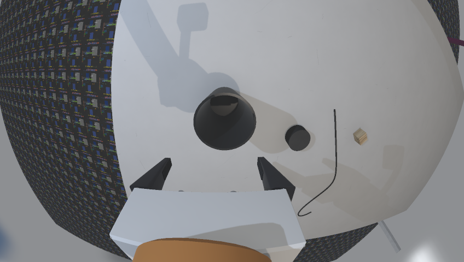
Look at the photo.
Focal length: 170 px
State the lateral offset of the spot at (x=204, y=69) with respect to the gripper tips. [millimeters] Roughly 22 mm to the left for the spot at (x=204, y=69).
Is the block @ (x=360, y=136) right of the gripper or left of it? Right, no doubt.
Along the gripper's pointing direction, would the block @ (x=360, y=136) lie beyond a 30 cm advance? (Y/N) N.
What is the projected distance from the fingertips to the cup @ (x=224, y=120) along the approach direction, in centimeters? Something like 12.9 cm.
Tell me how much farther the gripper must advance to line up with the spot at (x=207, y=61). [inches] About 5.7 in.
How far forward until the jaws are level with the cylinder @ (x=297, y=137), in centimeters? That'd be 13.0 cm.
